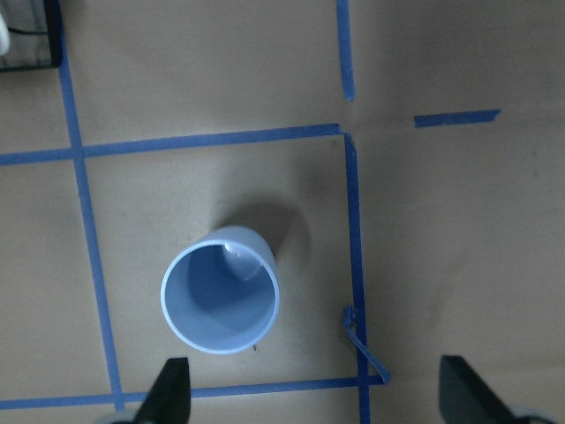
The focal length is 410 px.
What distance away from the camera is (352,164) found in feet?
1.176

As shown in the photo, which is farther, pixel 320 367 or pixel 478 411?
pixel 320 367

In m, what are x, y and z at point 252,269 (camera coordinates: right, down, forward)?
(-0.032, 0.054, 0.375)

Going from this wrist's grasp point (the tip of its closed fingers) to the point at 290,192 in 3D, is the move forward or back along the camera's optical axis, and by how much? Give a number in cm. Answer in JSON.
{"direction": "forward", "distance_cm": 20.3}

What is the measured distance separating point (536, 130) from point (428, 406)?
27.6 cm

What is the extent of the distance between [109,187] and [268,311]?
7.29 inches

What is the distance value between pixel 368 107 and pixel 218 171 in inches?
5.57

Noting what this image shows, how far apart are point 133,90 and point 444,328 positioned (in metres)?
0.353

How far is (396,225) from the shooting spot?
1.206 feet

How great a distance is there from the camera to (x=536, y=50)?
33.9 cm

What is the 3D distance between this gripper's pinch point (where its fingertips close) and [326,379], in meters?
0.259

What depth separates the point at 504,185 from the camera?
0.360 metres

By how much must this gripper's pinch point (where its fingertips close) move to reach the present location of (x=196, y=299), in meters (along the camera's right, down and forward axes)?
(-0.082, 0.010, 0.160)

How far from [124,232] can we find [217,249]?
0.281 ft

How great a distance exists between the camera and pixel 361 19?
13.28 inches

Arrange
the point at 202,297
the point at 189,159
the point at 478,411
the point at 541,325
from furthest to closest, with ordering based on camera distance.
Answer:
the point at 541,325
the point at 189,159
the point at 202,297
the point at 478,411

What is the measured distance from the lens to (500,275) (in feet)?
1.229

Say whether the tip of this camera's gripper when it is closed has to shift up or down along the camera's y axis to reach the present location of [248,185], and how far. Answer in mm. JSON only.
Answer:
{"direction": "up", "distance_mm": 81}

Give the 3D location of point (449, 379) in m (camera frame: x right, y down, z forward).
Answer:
(0.054, 0.056, 0.136)

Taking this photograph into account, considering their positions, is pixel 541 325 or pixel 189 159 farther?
pixel 541 325

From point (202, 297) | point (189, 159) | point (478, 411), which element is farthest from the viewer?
point (189, 159)

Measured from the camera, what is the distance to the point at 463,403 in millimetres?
125

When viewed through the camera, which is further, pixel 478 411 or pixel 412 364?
pixel 412 364

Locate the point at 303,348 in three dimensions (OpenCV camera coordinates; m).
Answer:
(0.016, 0.131, 0.390)

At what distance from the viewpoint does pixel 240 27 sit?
1.114 ft

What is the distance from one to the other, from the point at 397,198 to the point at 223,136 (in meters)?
0.163

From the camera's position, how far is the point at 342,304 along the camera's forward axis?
1.253 feet
